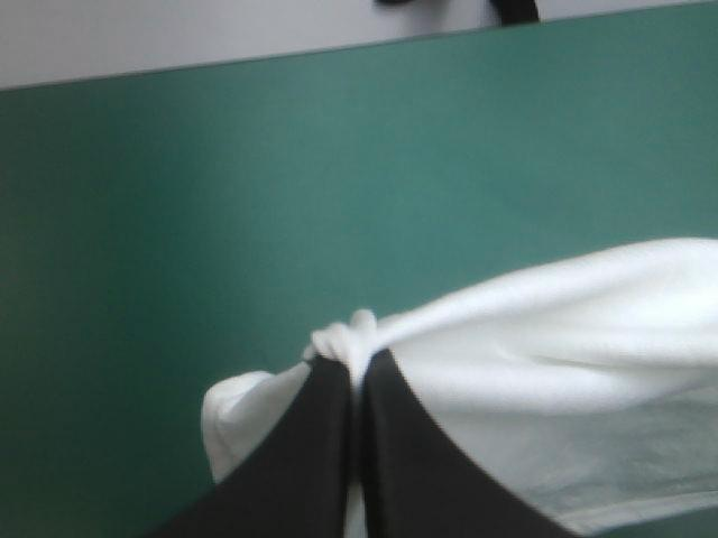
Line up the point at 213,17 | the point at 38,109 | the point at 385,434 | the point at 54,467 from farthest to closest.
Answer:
the point at 213,17 > the point at 38,109 > the point at 54,467 > the point at 385,434

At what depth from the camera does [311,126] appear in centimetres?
53.2

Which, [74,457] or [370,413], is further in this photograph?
[74,457]

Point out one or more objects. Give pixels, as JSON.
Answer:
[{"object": "T-shirt", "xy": [539, 348]}]

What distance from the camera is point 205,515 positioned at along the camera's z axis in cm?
6.2

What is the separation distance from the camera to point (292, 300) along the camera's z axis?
0.460 metres

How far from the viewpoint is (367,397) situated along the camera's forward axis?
0.313ft

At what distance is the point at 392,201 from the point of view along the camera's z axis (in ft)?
1.667

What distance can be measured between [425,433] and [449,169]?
46.3 centimetres

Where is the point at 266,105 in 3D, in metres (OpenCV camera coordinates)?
(-0.085, -0.131, 0.536)

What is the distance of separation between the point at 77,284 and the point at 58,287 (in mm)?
14

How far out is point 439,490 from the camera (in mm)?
68

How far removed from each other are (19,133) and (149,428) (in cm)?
29.0

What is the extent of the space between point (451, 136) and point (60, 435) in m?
0.416

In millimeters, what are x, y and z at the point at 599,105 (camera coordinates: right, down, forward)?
(253, -140, 577)

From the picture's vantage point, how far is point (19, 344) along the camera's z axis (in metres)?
0.427

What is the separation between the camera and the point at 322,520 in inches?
2.40

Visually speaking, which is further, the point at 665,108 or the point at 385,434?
the point at 665,108
